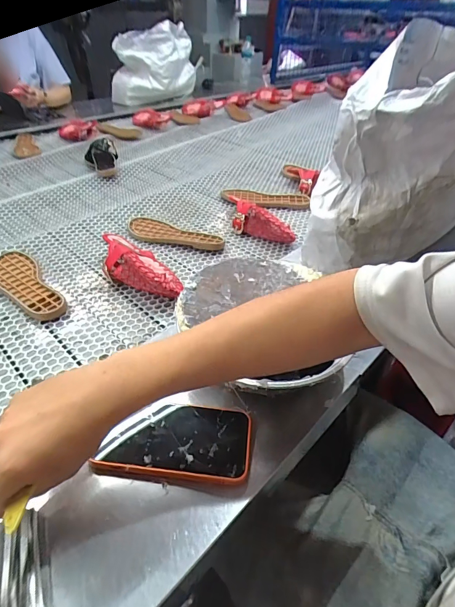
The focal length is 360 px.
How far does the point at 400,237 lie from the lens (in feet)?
1.908

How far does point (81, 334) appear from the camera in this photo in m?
0.540

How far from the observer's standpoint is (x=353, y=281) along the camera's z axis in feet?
1.034

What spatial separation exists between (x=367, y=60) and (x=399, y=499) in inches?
105.54

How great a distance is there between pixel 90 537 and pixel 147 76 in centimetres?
148.7

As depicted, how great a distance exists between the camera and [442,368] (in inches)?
11.29

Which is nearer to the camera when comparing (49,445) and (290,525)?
(49,445)

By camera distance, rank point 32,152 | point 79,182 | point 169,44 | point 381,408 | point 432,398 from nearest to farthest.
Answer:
point 432,398 < point 381,408 < point 79,182 < point 32,152 < point 169,44

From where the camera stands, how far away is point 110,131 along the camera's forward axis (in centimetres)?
122.7

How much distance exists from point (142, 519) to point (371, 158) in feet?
1.737

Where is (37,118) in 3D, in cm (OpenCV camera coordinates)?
(-65.8, -64.3, 126.0)

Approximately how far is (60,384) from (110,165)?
830 millimetres

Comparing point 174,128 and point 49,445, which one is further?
point 174,128

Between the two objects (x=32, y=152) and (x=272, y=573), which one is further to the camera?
(x=32, y=152)

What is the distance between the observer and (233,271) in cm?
52.3

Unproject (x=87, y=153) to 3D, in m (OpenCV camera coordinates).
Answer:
(-0.390, -0.419, 1.013)

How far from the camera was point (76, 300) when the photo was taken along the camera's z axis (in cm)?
59.7

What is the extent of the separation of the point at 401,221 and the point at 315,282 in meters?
0.310

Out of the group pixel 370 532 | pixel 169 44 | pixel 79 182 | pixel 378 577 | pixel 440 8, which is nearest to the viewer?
pixel 378 577

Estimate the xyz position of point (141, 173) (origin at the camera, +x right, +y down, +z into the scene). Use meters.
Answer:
(-0.239, -0.363, 1.011)

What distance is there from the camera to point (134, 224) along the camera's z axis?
2.575ft

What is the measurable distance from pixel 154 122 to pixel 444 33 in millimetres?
942

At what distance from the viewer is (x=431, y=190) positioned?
526mm
